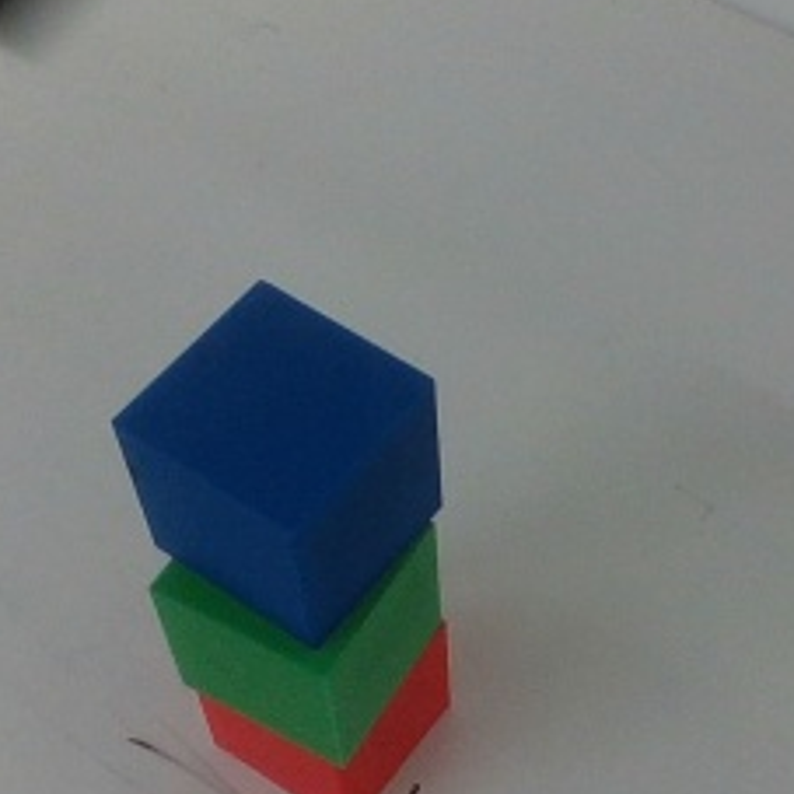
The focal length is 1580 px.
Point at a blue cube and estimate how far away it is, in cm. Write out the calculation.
Position in the image: (278, 431)
Endpoints: (179, 359), (397, 555)
Span in the image = √((397 − 179)² + (555 − 359)²) = 293 px
True span ≈ 6.8 cm
Depth = focal length × true span / span in the image = 1580 × 6.8 / 293 = 36.7 cm
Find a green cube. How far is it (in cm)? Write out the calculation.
Position in the image: (302, 687)
Endpoints: (180, 674), (429, 641)
Span in the image = √((429 − 180)² + (674 − 641)²) = 251 px
True span ≈ 6.6 cm
Depth = focal length × true span / span in the image = 1580 × 6.6 / 251 = 41.5 cm
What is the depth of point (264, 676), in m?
0.391
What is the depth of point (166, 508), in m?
0.366
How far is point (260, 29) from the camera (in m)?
0.656
